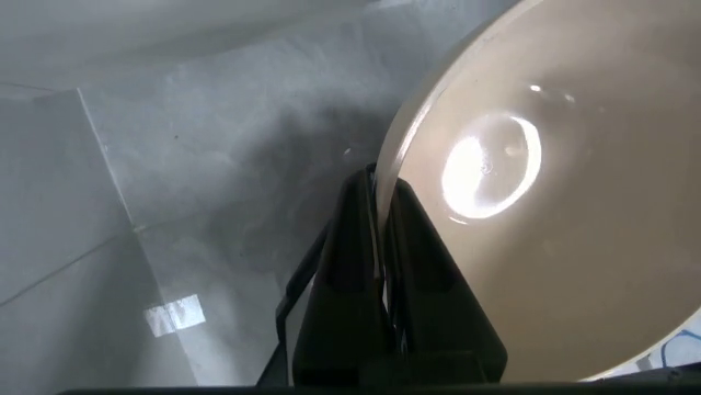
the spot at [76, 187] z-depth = 50.8 centimetres
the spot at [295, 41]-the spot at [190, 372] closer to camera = the spot at [295, 41]
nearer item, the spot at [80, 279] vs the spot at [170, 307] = the spot at [80, 279]
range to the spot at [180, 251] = 64.6 centimetres
